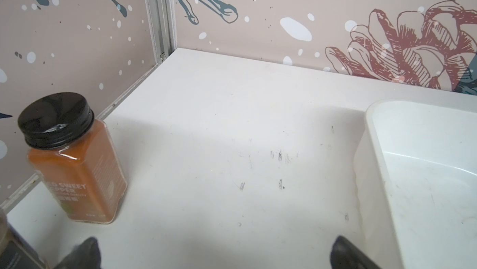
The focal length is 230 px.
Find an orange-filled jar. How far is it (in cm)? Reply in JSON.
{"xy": [71, 156], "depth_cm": 15.5}
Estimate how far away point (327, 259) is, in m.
0.186
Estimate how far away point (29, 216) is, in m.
0.212
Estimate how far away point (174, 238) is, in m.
0.198
